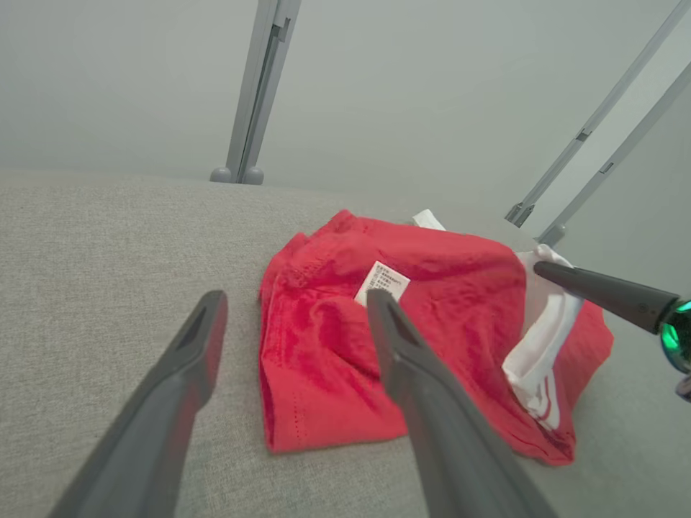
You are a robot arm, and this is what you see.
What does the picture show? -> A gripper's two fingers reach over a grey surface where a crumpled piece of cloth lies, with another dark tool touching it from the right.
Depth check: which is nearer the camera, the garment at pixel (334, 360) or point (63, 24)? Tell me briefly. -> I'd say the garment at pixel (334, 360).
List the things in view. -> Red cloth, white tag, gripper fingers, dark tool, grey surface, metal strips
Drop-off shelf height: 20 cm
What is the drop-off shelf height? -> The drop-off shelf height is 20 cm.
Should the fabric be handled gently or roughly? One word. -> Gently
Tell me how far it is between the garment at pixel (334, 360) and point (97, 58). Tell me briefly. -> I get 511 millimeters.
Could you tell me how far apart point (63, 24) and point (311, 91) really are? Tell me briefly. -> Around 380 millimeters, point to point.
